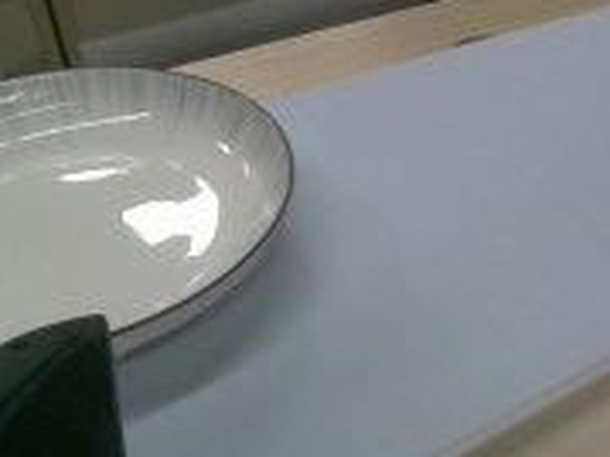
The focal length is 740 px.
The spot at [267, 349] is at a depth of 25.4 centimeters.
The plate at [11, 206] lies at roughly 31.7 centimeters from the camera.
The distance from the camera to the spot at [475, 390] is 23.3 centimeters.
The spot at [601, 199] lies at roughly 30.8 centimeters from the camera.
